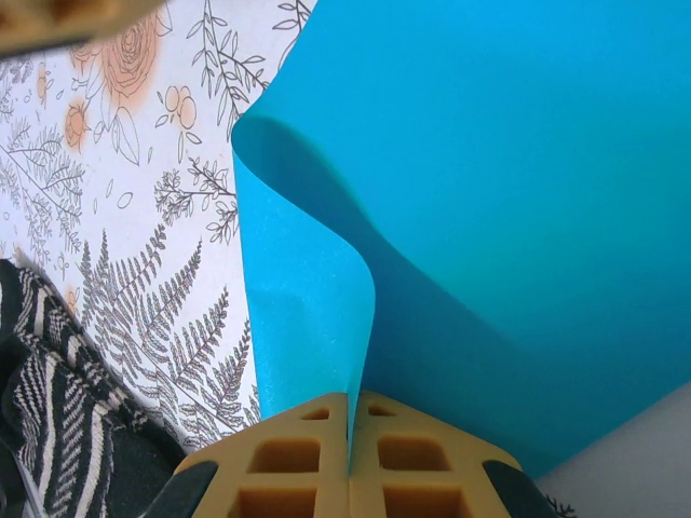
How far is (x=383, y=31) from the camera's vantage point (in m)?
0.085

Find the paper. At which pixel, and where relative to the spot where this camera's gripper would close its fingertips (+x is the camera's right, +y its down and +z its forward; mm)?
(518, 194), offset (28, -45, -22)

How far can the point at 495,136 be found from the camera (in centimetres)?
7.3

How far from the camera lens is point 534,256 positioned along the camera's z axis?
70mm

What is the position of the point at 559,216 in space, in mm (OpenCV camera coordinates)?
(34, -7, 68)

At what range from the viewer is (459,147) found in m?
0.077

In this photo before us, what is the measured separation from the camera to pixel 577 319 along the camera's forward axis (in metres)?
0.067

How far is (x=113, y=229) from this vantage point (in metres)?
0.166

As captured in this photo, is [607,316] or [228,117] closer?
[607,316]

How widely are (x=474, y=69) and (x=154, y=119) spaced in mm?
111

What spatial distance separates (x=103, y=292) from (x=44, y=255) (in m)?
0.069

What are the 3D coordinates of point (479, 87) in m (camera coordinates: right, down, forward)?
(0.023, -0.030, 0.074)

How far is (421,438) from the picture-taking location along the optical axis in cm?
7.2

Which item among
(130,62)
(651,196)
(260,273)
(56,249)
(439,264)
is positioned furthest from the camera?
(56,249)

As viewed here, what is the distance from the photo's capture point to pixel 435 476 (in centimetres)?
6.1

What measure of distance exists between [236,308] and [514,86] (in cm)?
8.8

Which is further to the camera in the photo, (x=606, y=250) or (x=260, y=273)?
(x=260, y=273)

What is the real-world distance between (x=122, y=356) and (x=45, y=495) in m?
0.096
